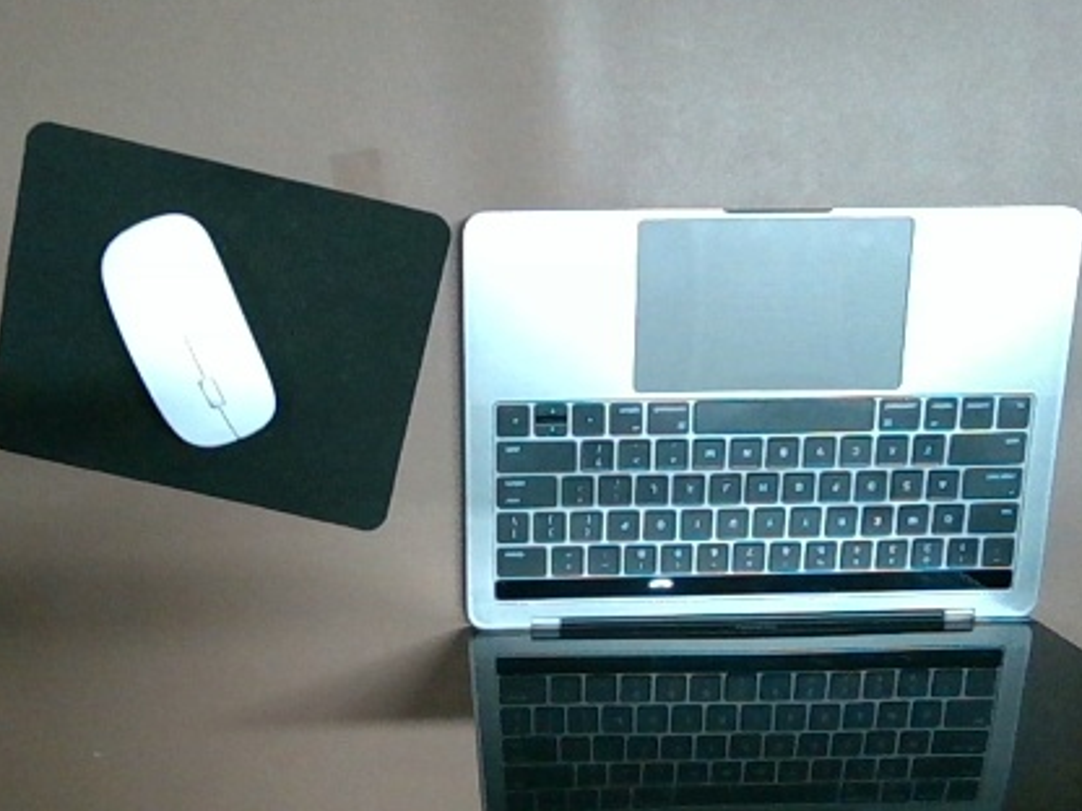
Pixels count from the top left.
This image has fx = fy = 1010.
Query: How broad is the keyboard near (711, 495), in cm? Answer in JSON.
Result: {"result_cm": 10.0}
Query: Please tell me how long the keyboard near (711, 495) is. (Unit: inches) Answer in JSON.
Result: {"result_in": 10.7}
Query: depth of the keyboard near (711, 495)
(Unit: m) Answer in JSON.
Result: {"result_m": 0.511}
